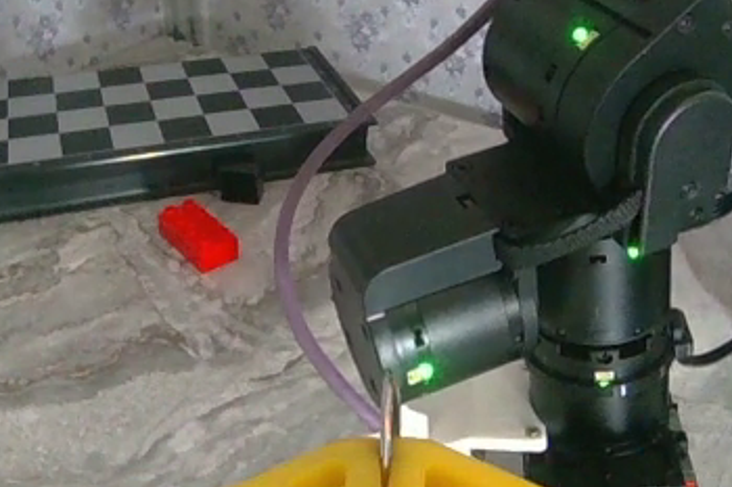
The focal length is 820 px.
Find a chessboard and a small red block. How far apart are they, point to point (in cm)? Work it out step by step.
Chessboard: pixel (32, 147), depth ≈ 64.6 cm
Small red block: pixel (189, 226), depth ≈ 60.0 cm
Difference across the image ≈ 14.7 cm
Depth difference = 64.6 - 60.0 = 4.6 cm
Straight-line distance = sqrt(difference across the image^2 + depth difference^2) = sqrt(14.7^2 + 4.6^2) = 15.4 cm
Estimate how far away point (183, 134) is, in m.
0.67
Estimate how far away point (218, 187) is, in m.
0.67
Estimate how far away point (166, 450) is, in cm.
44.9
